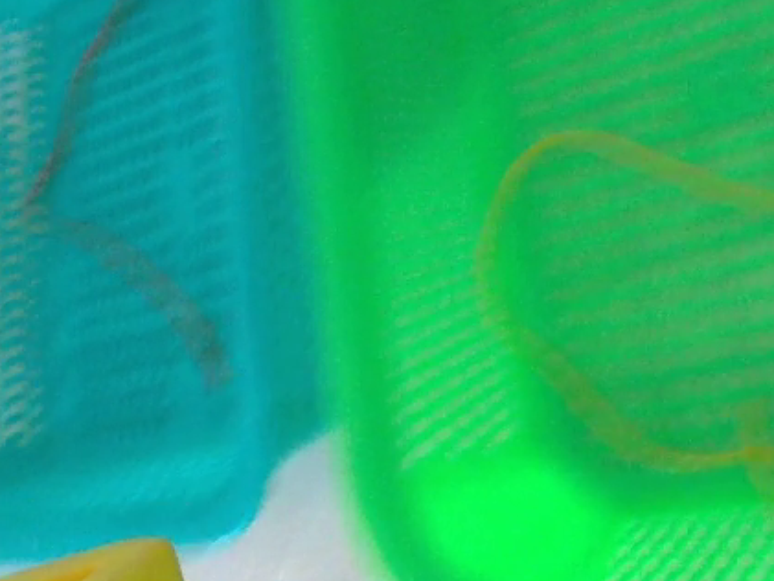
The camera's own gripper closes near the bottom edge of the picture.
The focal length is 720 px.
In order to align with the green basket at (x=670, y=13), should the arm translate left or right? Right.
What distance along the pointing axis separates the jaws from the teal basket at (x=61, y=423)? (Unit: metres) ~0.264 metres.
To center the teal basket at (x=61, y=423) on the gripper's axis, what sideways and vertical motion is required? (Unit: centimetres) Left by 23.4 centimetres / down by 16.8 centimetres.
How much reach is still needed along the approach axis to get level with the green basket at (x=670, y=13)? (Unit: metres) ~0.249 metres.
